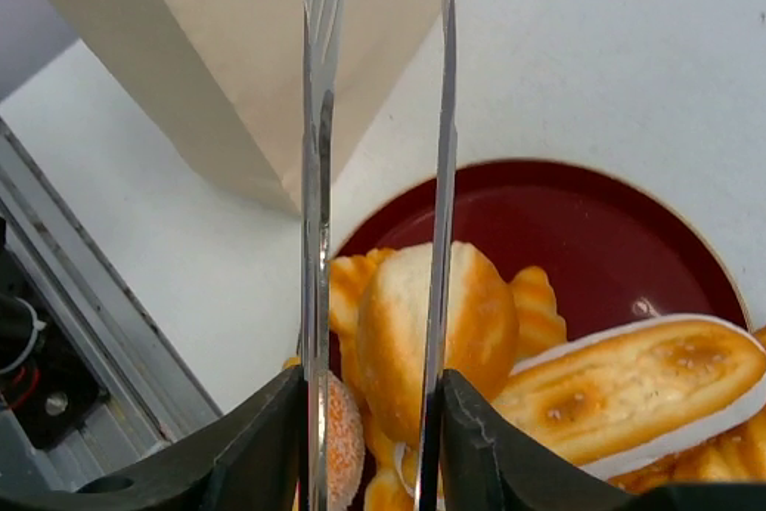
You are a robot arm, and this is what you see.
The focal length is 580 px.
(1) If I draw an arrow from the gripper to the bun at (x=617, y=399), does it point right or left?
Solution: right
(2) To extend this photo's scene beyond the bun, continuing away from the gripper, should I add canvas on the right or left edge?
Solution: right
(3) Within the frame, could more equal-width items be lined up side by side to the right of the plate at (x=620, y=257) than to its left?
Solution: no
